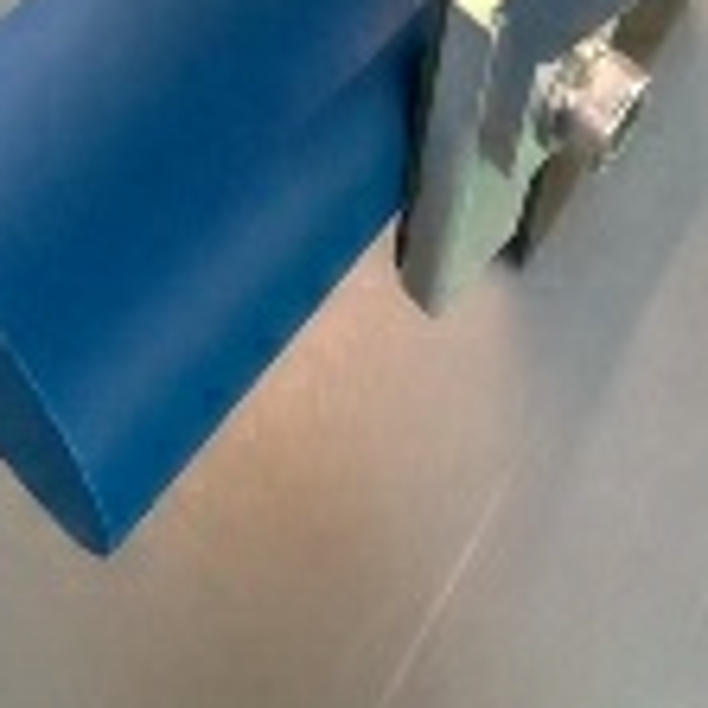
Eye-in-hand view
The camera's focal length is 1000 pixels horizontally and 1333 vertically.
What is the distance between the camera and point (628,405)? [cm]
28.3
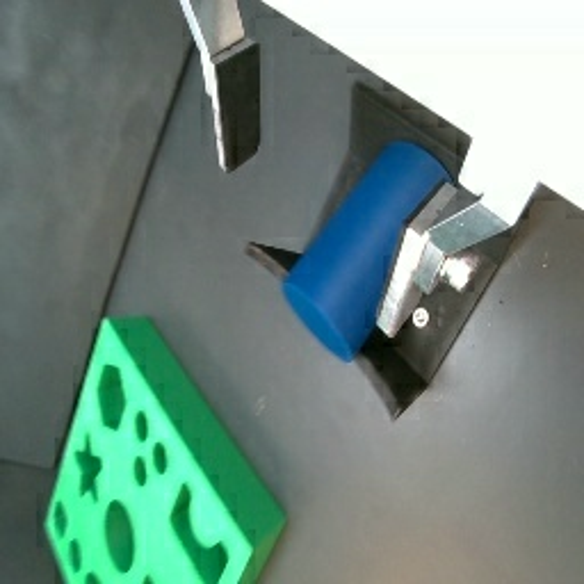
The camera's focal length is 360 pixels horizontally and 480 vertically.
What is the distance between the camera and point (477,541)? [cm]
22.5
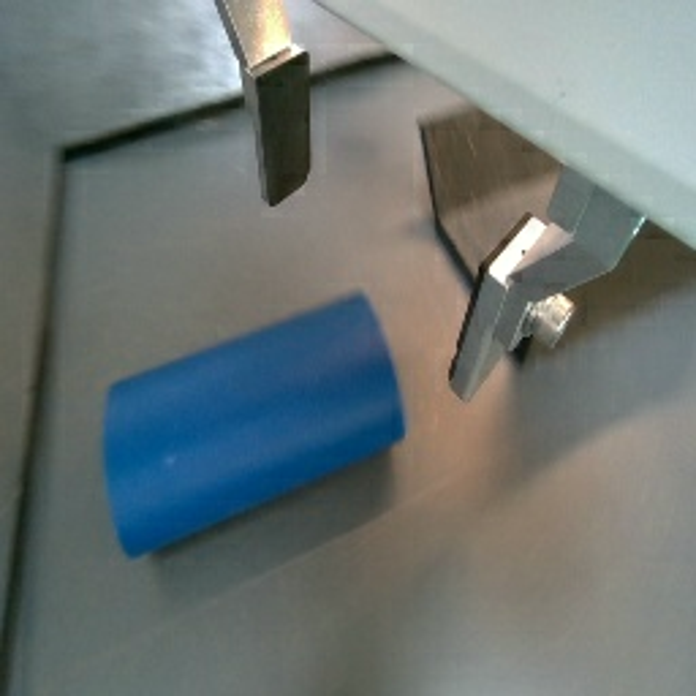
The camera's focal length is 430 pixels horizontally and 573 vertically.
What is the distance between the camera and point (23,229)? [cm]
22.4
